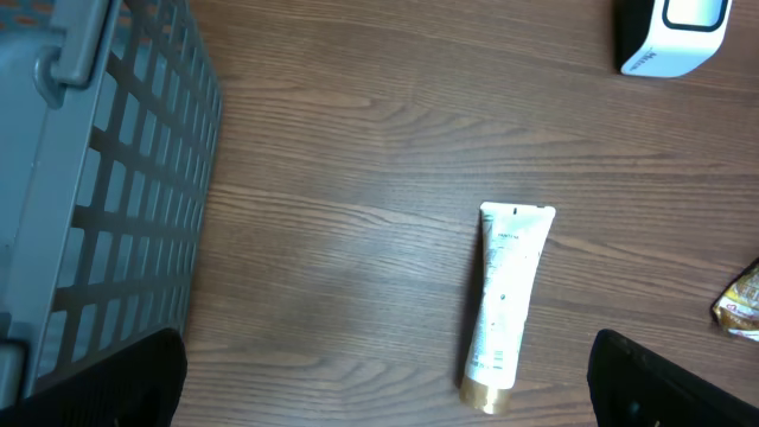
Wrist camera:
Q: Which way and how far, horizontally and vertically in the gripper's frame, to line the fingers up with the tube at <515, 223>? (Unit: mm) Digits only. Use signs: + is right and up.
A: 139, -112
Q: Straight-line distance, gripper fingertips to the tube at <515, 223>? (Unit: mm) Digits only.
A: 336
